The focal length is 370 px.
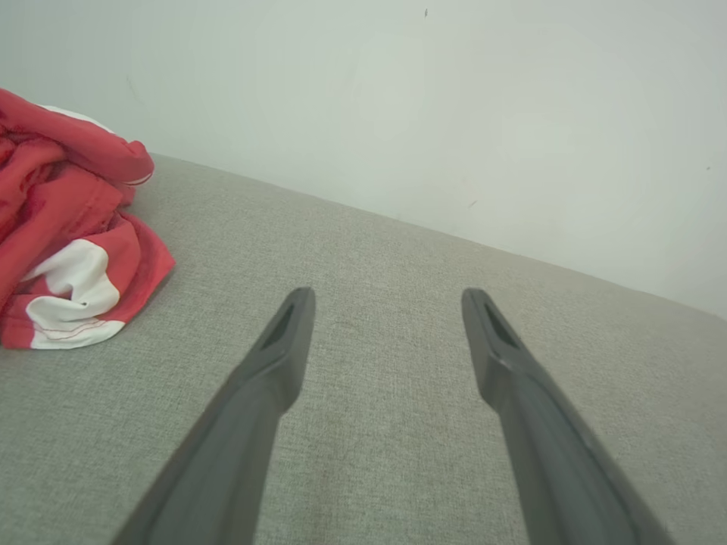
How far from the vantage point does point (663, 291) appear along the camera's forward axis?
0.759 m

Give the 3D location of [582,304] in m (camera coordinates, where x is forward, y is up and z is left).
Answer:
(0.416, -0.037, -0.255)

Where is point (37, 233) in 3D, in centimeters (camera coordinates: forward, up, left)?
(20.7, 2.2, 18.3)

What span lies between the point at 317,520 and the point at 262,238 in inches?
9.30

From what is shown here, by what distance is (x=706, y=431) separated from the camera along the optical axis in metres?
0.291

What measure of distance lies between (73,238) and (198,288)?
7.9cm

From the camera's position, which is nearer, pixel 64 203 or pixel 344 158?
pixel 64 203

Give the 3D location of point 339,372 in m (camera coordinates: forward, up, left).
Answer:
(0.239, -0.065, 0.015)

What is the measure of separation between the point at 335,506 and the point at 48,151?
10.68 inches

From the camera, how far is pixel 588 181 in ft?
2.121

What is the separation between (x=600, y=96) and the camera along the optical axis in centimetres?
57.9

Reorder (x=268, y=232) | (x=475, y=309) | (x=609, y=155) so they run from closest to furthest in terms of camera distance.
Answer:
(x=475, y=309) < (x=268, y=232) < (x=609, y=155)

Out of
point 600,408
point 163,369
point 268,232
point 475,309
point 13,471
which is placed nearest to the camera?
point 475,309

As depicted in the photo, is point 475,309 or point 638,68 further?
point 638,68

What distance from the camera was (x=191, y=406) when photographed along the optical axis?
0.652 feet

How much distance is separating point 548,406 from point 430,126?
1.983 feet

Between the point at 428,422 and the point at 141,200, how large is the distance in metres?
0.319

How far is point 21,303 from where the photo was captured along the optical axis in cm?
19.7

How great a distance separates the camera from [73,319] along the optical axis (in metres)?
0.210

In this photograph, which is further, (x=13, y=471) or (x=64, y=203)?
(x=64, y=203)

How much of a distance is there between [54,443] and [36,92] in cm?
66.8

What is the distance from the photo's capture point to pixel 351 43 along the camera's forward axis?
551mm

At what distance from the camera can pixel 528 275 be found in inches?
17.44
